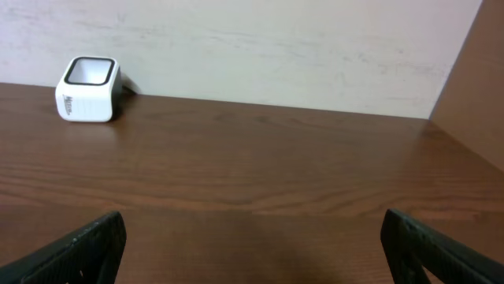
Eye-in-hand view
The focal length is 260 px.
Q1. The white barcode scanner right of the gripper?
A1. No.

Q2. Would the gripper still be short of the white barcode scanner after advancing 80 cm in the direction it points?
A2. No.

